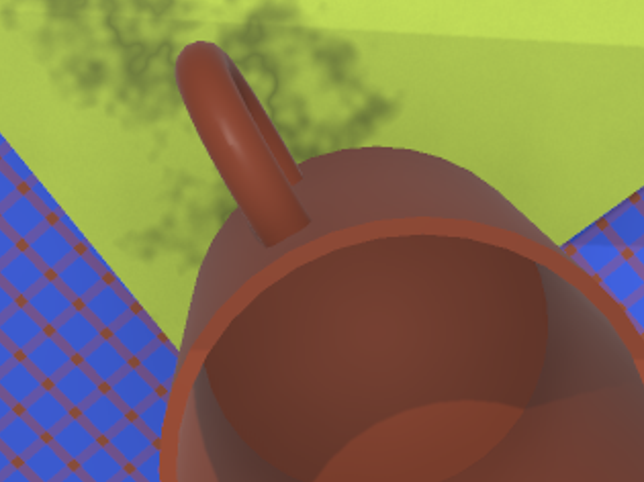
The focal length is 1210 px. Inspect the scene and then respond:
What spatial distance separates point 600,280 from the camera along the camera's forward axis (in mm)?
295

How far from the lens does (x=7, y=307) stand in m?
0.289

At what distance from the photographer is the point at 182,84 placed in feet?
0.706

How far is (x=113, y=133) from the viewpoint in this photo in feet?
0.914

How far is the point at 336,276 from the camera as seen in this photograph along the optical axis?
0.284m

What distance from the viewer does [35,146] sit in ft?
0.914

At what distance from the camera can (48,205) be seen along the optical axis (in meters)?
0.284

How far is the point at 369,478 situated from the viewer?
295mm
